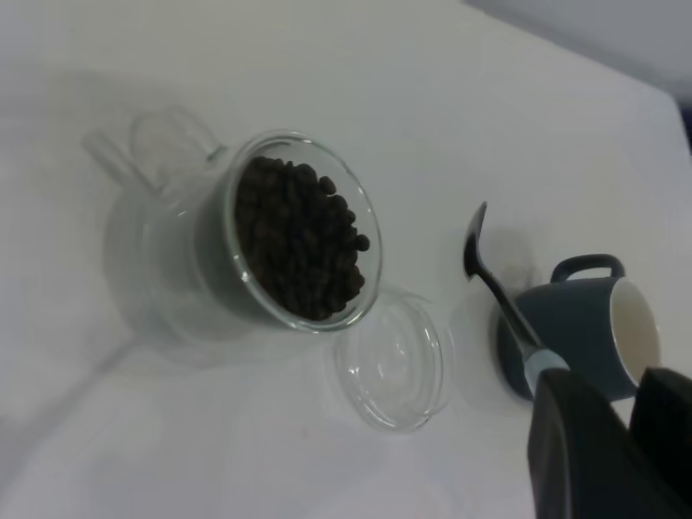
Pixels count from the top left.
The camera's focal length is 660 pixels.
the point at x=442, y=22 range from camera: 21.5 in
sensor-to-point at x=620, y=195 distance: 28.3 in
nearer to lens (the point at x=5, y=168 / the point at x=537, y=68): The point at x=5, y=168
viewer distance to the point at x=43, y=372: 10.7 in
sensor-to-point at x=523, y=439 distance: 19.4 in
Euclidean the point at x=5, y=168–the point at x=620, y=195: 24.3 in
